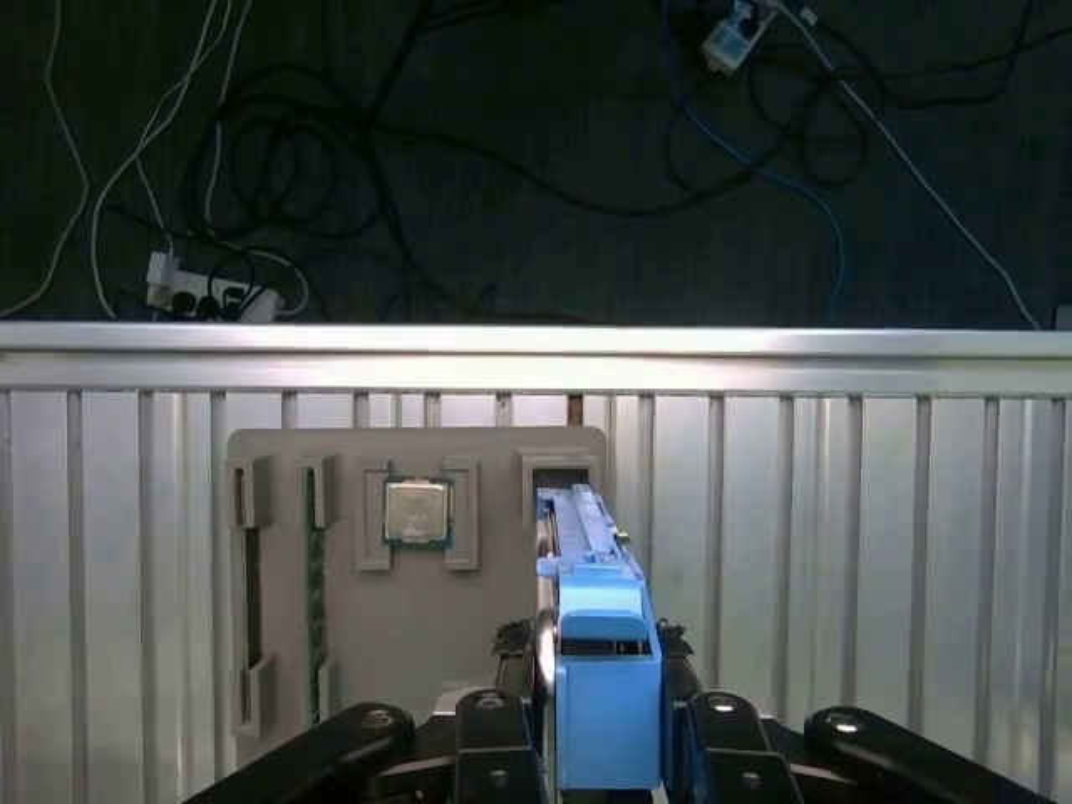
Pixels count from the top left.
Operator: Before I do anything, I need to know how wide the processor chip is. Use a full sentence.
Robot: A gripper closing on the processor chip needs an opening of about 3.5 cm.
Operator: How far off is the processor chip from whoever took this picture? Use a full sentence.
Robot: The estimated depth of the processor chip from the camera is 34.9 cm.
